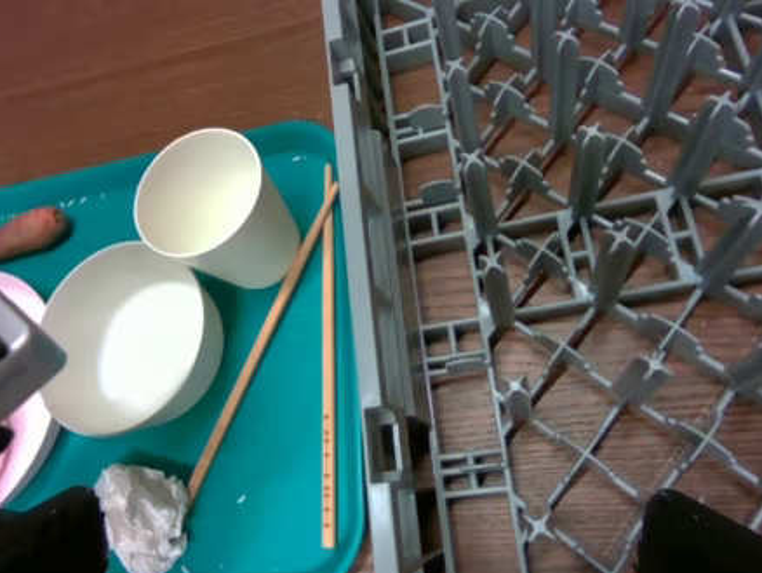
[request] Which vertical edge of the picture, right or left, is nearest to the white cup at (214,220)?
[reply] Left.
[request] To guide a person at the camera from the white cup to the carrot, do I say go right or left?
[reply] Left.
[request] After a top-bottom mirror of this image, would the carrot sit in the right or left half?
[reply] Left.
